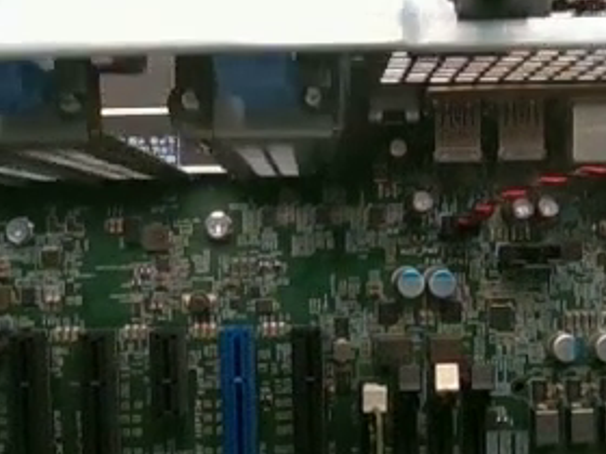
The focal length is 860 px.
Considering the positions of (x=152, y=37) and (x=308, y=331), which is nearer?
(x=152, y=37)

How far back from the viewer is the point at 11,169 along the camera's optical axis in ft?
0.680

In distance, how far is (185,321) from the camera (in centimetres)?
25.3

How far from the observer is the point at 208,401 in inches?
9.96

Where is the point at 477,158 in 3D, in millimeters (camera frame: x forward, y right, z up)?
(237, 49, 19)

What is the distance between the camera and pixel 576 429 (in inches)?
9.63

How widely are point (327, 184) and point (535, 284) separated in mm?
69

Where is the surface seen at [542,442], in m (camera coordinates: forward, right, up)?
(0.245, 0.070, -0.063)

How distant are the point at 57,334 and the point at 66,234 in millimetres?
30

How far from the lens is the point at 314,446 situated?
0.805 feet

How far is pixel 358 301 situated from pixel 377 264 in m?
0.012

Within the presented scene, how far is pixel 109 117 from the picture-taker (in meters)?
0.150

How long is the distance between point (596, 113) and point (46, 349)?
16.9 centimetres

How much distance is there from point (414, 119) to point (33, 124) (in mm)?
111

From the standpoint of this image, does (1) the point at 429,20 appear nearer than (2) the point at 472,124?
Yes

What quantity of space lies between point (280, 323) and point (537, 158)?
90 millimetres

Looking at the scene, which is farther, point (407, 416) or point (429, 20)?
point (407, 416)

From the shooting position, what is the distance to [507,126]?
23.7cm

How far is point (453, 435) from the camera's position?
9.79 inches

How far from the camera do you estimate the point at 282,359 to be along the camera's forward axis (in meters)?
0.253

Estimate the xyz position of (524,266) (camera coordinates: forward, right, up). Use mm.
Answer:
(250, 66, -12)
